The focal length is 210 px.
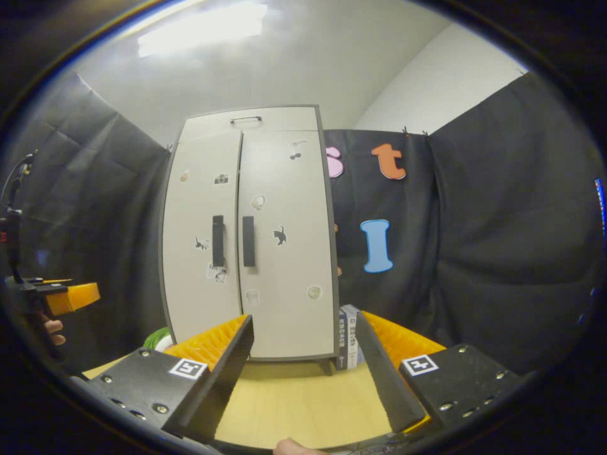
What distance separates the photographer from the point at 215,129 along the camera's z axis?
61.1 centimetres

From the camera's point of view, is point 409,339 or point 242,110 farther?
point 242,110

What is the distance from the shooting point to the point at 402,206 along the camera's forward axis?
108.7 centimetres

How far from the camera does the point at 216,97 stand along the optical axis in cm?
162.8

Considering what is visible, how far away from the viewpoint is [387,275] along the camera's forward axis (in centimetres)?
103.1

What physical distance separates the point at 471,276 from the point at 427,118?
1.29 metres

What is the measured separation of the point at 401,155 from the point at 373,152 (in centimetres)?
19.4

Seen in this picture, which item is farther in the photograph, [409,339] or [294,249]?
[294,249]

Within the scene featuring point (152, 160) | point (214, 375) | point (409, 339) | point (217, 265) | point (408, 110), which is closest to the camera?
point (214, 375)

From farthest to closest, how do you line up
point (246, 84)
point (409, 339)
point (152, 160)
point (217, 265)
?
point (246, 84) → point (152, 160) → point (217, 265) → point (409, 339)

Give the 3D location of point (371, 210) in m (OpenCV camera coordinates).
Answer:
(0.385, -0.113, 1.090)

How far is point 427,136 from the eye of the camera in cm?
112.4

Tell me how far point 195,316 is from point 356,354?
0.53 metres

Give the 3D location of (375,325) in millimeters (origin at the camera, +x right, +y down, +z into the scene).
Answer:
(51, 78, 120)

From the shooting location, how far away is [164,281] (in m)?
0.47

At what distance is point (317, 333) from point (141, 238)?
108.4 cm

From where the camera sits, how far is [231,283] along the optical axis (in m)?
0.49

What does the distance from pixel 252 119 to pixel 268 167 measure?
26.2 cm

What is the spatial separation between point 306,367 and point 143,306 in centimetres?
91.6

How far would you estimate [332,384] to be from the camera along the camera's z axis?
1.417ft

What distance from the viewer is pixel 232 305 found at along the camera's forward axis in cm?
47.6

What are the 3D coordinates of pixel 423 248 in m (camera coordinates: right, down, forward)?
(0.708, 0.137, 1.028)

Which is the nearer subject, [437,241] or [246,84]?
[437,241]
